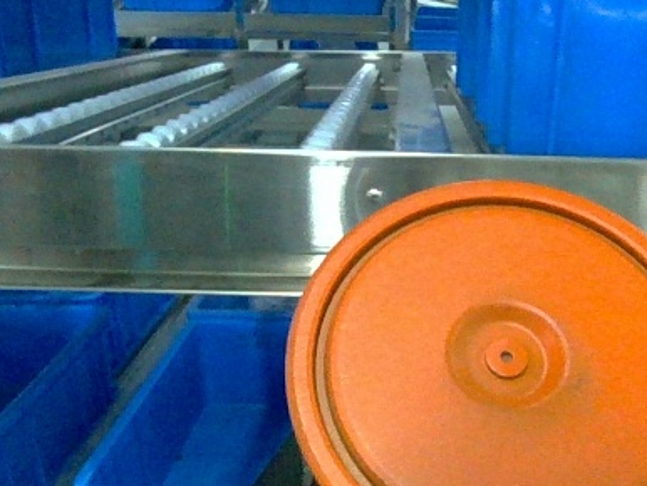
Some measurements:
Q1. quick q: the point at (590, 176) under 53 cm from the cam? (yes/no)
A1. yes

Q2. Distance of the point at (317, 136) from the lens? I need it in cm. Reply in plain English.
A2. From the lens, the point at (317, 136) is about 60.0 cm away.

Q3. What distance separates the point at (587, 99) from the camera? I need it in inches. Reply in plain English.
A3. The point at (587, 99) lies at roughly 15.3 in from the camera.

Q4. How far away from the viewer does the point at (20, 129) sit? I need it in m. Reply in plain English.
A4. Looking through the camera, the point at (20, 129) is about 0.674 m away.

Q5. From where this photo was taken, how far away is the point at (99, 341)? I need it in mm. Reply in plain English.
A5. Along the camera's viewing axis, the point at (99, 341) is 1082 mm out.

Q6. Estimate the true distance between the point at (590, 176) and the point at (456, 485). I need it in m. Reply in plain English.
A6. The segment joining the point at (590, 176) and the point at (456, 485) has a length of 0.359 m.

